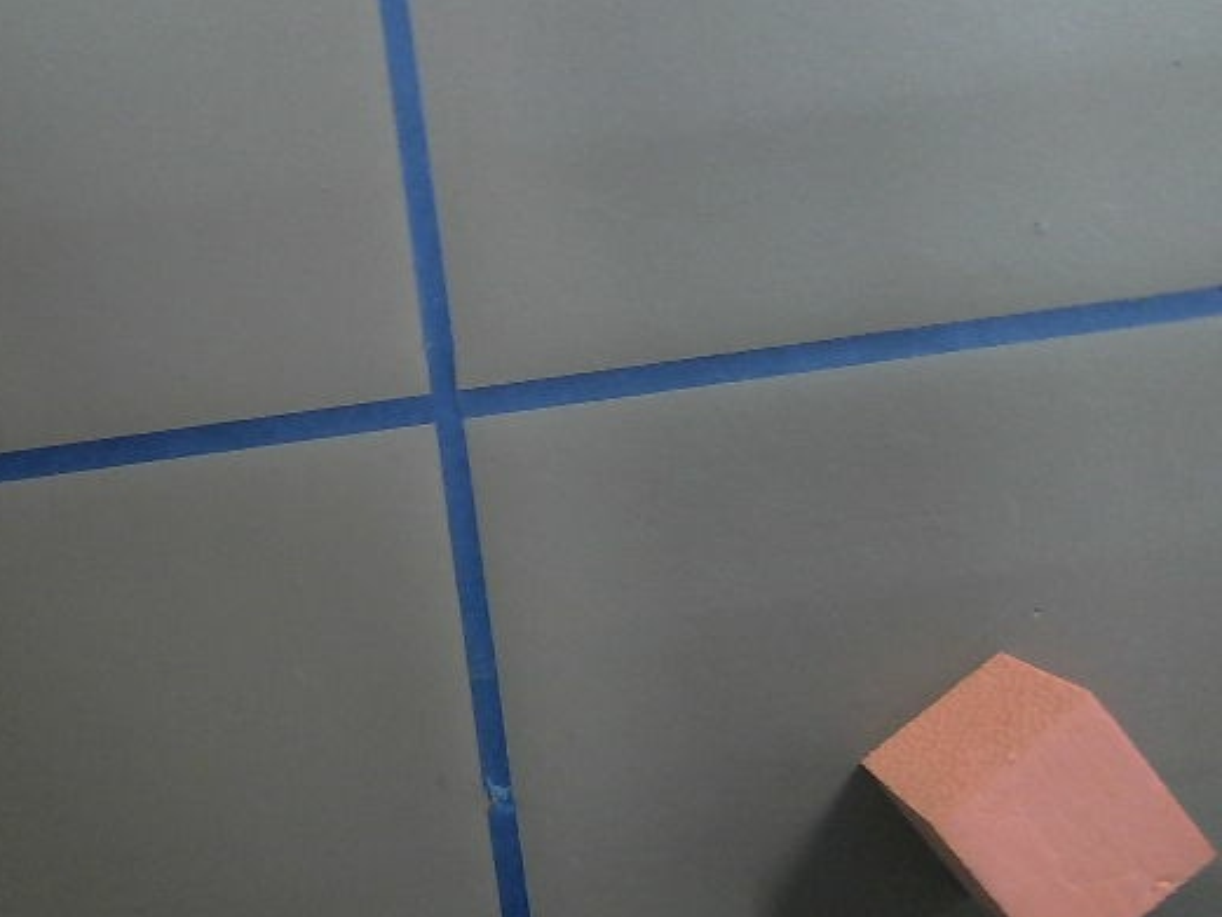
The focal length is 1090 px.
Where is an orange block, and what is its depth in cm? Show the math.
Location: (1016, 772)
Opposite edges: (959, 873), (1126, 737)
Apparent span = √((1126 - 959)² + (873 - 737)²) = 215 px
Physical span ≈ 6.1 cm
Depth = focal length × physical span / apparent span = 1090 × 6.1 / 215 = 30.9 cm
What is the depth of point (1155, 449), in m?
0.366
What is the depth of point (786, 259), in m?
0.366
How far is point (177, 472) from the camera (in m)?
0.369
